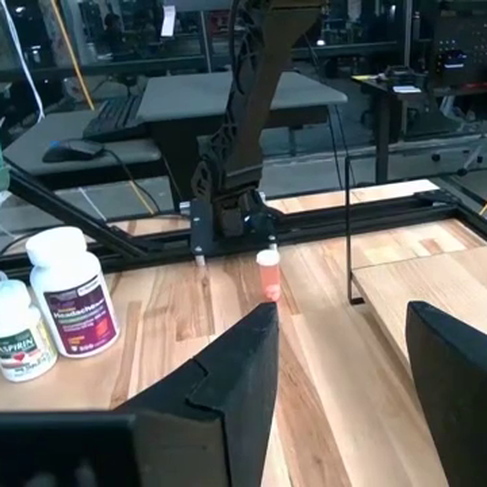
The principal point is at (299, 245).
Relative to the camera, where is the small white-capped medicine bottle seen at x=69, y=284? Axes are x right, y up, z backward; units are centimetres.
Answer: (-23.1, -3.9, -42.3)
